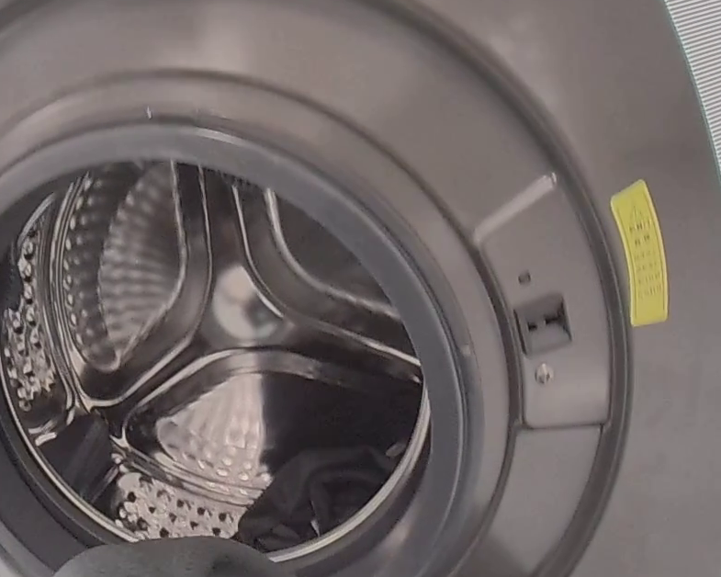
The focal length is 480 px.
Prompt: How far does the spot at pixel column 289, row 285 lie from the point of view of this shot?
Response: 19 inches

Prompt: Say the depth of the spot at pixel column 396, row 85.
Response: 8 inches

Prompt: Between the spot at pixel column 26, row 484 and the spot at pixel column 416, row 513, which is further from where the shot was taken?
Response: The spot at pixel column 26, row 484

Prompt: The spot at pixel column 568, row 141 — depth?
Response: 8 inches

Prompt: How far is the spot at pixel column 258, row 105 from me, looking through this camera?
Response: 8 inches

